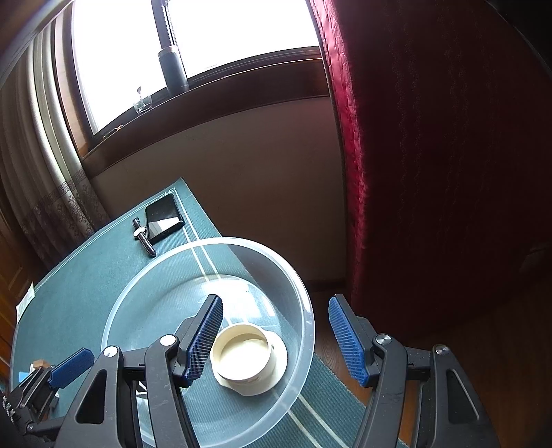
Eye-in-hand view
[request] Quick one: depth of point (117, 126)? No need to be exact.
[reply] 57 cm
[request] please estimate depth for point (335, 322)
No need to be exact.
[reply] 11 cm
[request] Give me the direct distance from point (158, 151) to point (255, 338). No need to be exact.
[reply] 68 cm
[request] Compute the norm of the vector from point (107, 271) to point (117, 126). No need to be exact.
[reply] 66 cm
